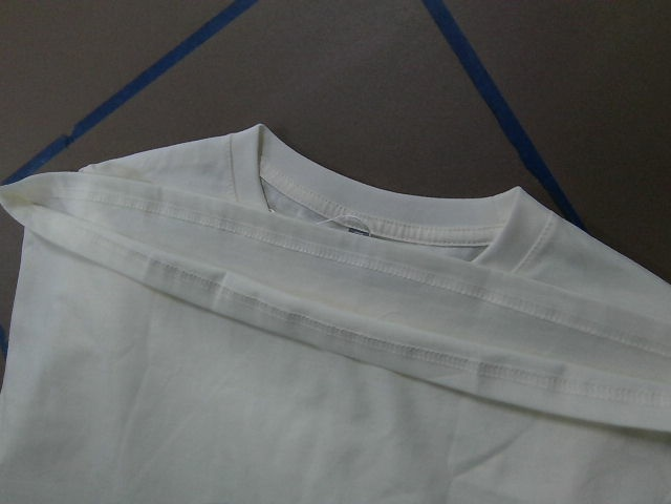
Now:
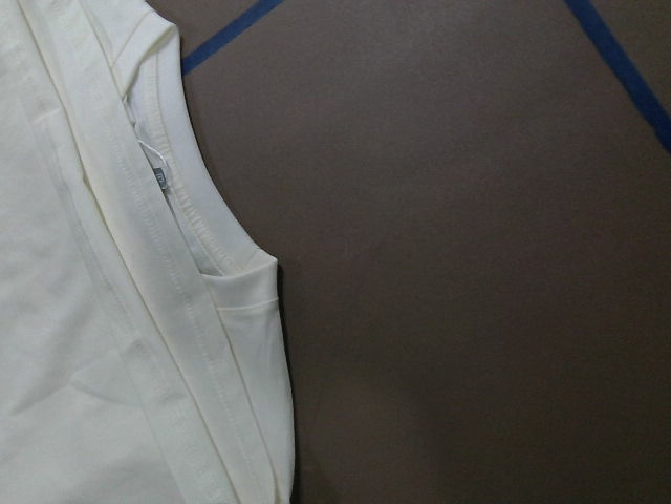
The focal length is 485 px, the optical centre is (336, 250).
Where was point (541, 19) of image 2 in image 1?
[423, 56]
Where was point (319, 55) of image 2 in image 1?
[240, 85]
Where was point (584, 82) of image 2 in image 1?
[458, 111]
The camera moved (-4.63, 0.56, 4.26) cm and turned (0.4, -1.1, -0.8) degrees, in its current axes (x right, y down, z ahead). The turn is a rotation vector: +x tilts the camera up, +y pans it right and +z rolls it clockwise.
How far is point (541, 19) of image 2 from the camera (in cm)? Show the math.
In image 1: (423, 56)
Lens distortion: small
Without the rotation = (423, 56) rotated by (-0.4, 1.1, 0.8) degrees = (435, 61)
Parallax in x = 435 − 541 = -106 px
Pixels from centre = 435 − 336 = 99 px
Depth = (focal length × move right − pixels from centre × move ahead) ÷ parallax = (485 × (-4.63) − 99 × 4.26) ÷ (-106) = (-2245.55 − 421.74) ÷ (-106) = -2667.29 ÷ (-106) = 25.2 cm
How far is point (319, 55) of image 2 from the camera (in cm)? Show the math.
In image 1: (240, 85)
Lens distortion: small
Without the rotation = (240, 85) rotated by (-0.4, 1.1, 0.8) degrees = (252, 88)
Parallax in x = 252 − 319 = -67 px
Pixels from centre = 252 − 336 = -84 px
Depth = (focal length × move right − pixels from centre × move ahead) ÷ parallax = (485 × (-4.63) − (-84) × 4.26) ÷ (-67) = (-2245.55 − (-357.84)) ÷ (-67) = -1887.71 ÷ (-67) = 28.2 cm
